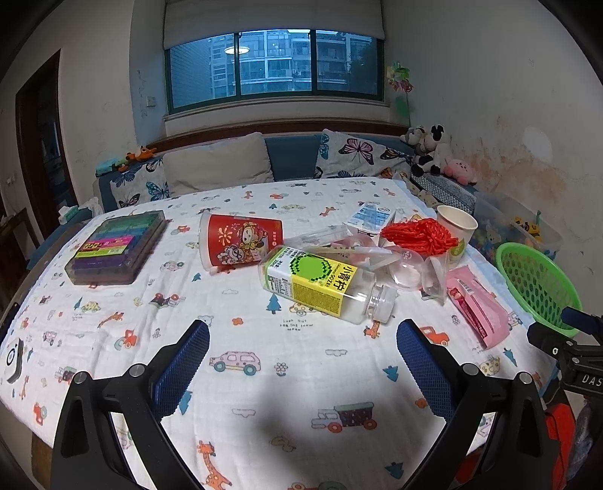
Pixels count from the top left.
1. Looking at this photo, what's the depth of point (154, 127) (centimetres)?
138.7 centimetres
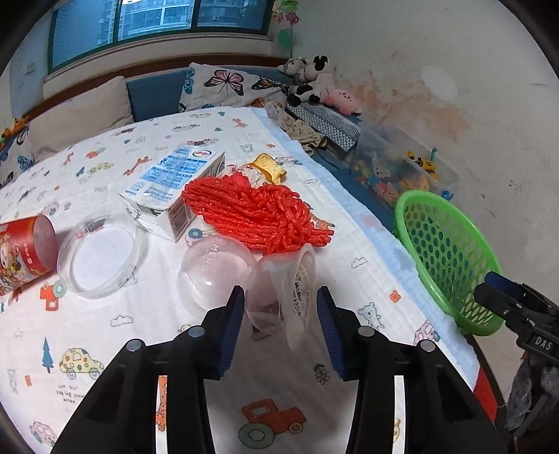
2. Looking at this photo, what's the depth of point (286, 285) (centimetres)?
10.6 centimetres
